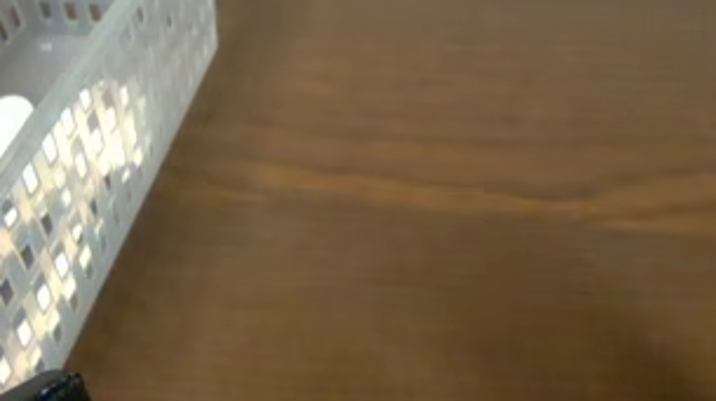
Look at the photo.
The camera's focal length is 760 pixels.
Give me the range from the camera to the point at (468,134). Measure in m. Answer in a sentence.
That's 0.362 m.
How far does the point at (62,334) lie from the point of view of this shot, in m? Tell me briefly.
0.274 m or so.
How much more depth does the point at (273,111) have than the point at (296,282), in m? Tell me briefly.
Roughly 0.076 m farther from the camera.
